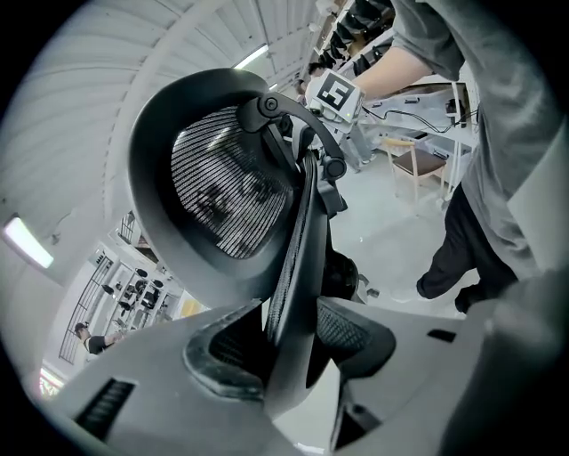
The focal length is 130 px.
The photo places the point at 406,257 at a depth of 82.5 cm.
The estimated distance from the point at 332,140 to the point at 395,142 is 90.3 cm.
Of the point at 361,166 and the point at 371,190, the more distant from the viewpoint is the point at 361,166.
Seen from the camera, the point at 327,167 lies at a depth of 26.9 cm.
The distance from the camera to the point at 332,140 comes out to 23.8 cm.
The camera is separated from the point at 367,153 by 181.3 cm.
